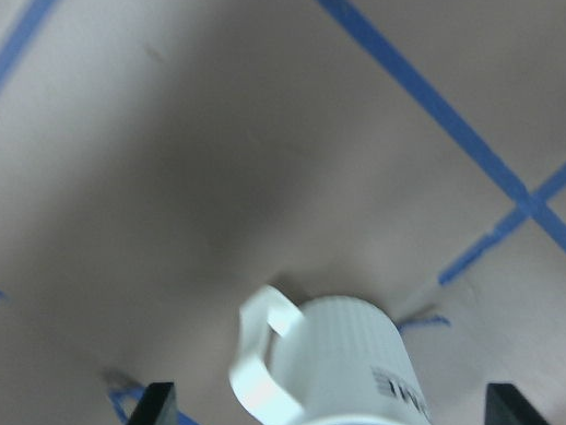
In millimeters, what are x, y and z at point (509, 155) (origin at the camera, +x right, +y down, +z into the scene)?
(115, -29, 255)

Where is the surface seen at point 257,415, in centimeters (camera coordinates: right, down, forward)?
(-1.1, 8.5, 21.1)

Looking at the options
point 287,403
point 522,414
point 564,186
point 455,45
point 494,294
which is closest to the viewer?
point 522,414

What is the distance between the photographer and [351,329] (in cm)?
25.6

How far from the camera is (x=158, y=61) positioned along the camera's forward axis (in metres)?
0.241

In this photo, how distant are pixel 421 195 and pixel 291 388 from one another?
4.66 inches

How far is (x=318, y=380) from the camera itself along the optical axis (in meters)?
0.217

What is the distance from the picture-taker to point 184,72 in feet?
0.797

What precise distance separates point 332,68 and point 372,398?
0.149m

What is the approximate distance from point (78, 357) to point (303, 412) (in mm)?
164

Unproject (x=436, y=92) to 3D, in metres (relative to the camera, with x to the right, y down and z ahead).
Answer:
(0.074, -0.058, 0.244)

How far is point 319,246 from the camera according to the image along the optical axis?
0.903ft

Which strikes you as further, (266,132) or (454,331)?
(454,331)

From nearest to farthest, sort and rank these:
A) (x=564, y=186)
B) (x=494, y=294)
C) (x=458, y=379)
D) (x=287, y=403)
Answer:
1. (x=287, y=403)
2. (x=564, y=186)
3. (x=494, y=294)
4. (x=458, y=379)

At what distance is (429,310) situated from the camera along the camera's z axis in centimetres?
28.9

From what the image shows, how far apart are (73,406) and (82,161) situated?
0.161m

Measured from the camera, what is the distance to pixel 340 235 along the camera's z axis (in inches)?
10.73

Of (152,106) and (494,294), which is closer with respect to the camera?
(152,106)

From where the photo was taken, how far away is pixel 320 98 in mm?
246

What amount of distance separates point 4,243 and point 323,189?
17.6cm

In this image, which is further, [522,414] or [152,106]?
[152,106]

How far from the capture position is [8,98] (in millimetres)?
249
